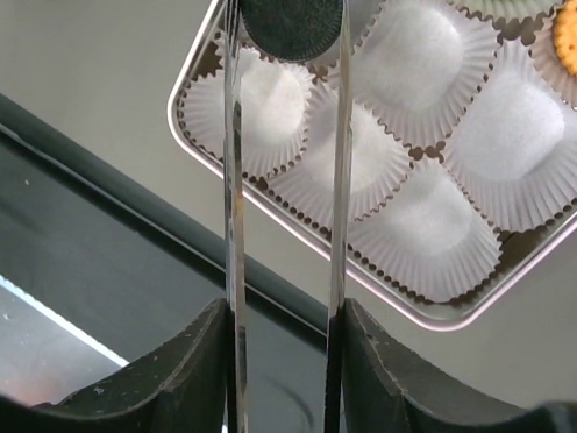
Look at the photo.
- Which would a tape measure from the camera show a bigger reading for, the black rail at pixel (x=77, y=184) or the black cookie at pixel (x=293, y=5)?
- The black rail.
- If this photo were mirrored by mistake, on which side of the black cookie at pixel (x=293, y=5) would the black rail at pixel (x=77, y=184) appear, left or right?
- Right.
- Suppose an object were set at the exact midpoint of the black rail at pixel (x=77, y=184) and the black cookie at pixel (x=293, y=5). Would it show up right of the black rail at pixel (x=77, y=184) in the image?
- Yes.
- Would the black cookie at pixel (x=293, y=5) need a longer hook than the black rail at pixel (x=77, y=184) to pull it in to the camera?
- No.
